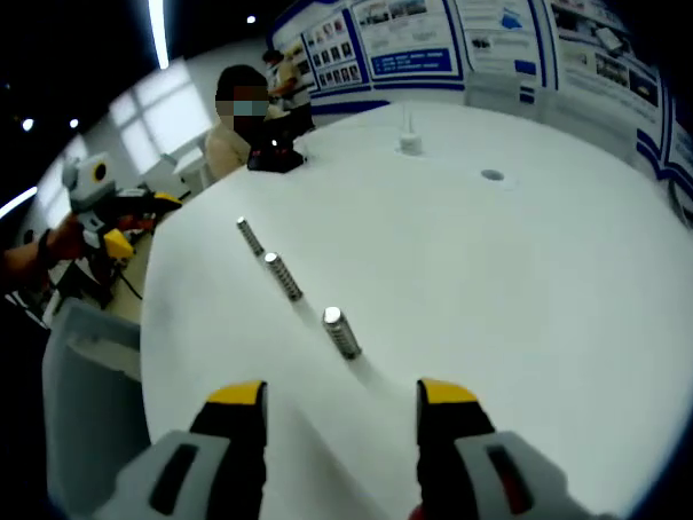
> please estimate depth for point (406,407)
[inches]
5.6 inches
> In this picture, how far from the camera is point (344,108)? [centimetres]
294.5 centimetres
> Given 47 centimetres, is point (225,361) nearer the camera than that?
yep
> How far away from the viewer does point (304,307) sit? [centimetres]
23.1 centimetres
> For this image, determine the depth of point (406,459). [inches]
4.5 inches
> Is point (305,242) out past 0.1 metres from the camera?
yep
